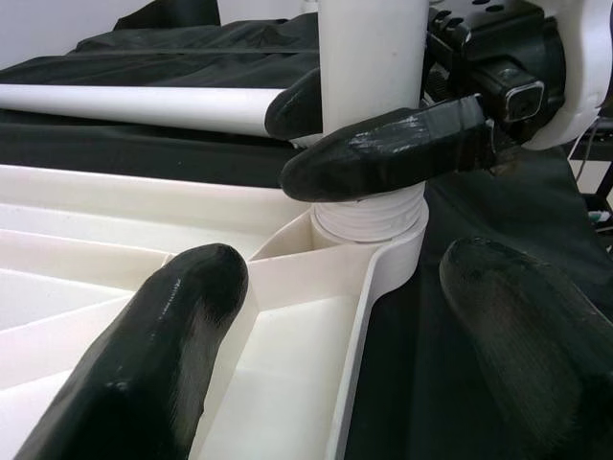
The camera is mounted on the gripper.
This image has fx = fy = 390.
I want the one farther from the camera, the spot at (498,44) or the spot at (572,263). spot at (572,263)
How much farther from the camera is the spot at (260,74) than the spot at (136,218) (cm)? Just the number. 19
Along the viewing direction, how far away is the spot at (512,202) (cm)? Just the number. 24
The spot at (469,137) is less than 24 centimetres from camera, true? yes
